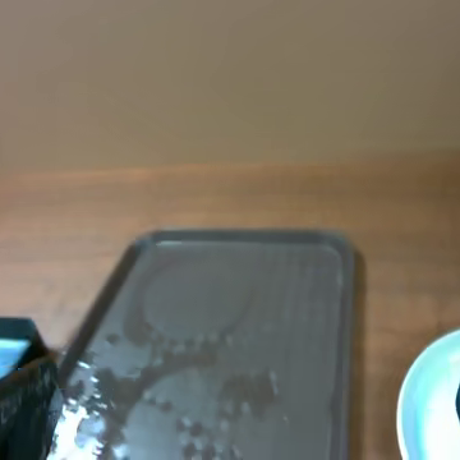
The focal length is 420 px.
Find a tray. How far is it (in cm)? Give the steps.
Pixel: (205, 366)
Edge pixels: (70, 345), (350, 345)
Apparent span = 350 − 70 = 280 px
True span ≈ 30.1 cm
Depth = focal length × true span ÷ apparent span = 420 × 30.1 ÷ 280 = 45.1 cm
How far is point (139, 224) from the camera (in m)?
0.610
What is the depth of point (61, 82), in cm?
64.6
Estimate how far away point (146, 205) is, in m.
0.645
